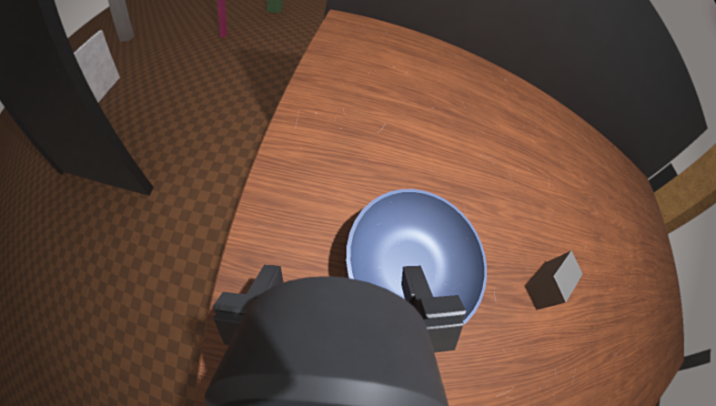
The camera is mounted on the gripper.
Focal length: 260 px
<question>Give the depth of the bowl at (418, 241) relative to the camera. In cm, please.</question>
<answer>Approximately 24 centimetres.</answer>
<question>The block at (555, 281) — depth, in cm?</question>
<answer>21 centimetres.</answer>
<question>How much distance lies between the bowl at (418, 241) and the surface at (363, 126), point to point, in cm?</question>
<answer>About 15 centimetres.</answer>
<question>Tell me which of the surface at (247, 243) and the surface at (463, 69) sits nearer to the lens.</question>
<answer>The surface at (247, 243) is nearer.</answer>
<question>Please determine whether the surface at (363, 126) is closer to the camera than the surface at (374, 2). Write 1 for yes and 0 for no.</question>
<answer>1</answer>
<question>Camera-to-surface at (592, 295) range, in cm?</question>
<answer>Depth: 27 centimetres.</answer>
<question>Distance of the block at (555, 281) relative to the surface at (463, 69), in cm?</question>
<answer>Straight line: 43 centimetres.</answer>
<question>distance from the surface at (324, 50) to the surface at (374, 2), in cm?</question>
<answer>22 centimetres</answer>
